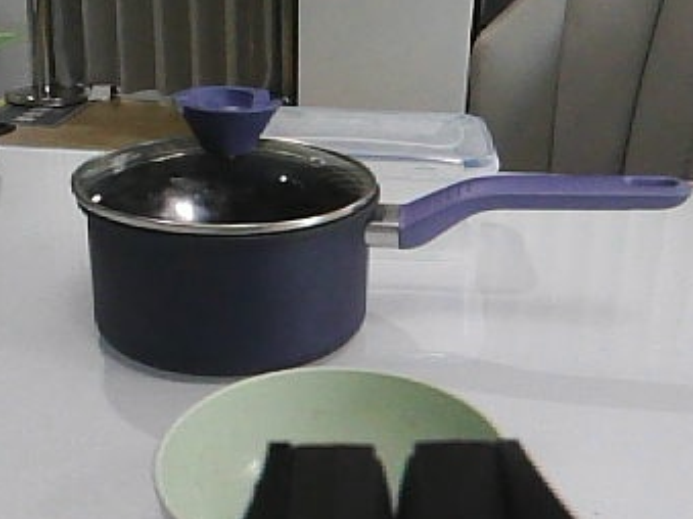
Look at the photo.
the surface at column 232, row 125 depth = 552 mm
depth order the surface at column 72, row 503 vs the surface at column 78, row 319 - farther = the surface at column 78, row 319
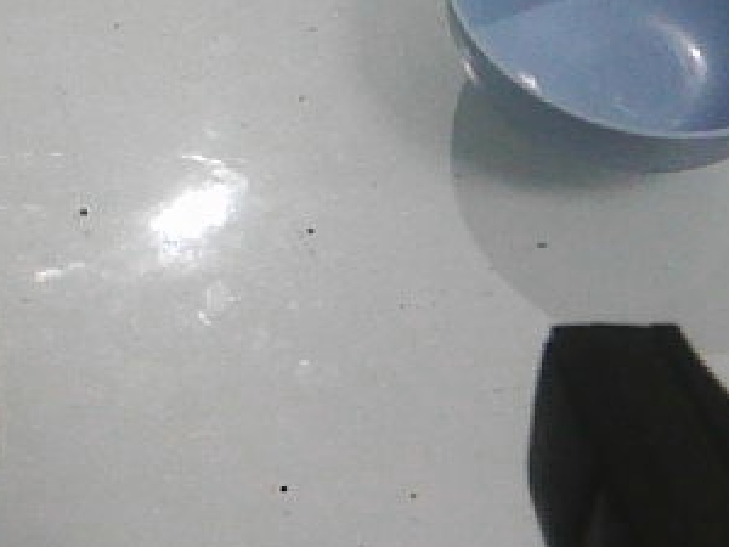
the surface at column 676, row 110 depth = 433 mm
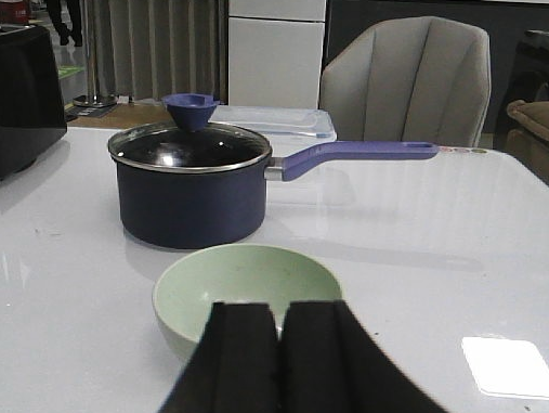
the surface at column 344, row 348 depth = 100 mm
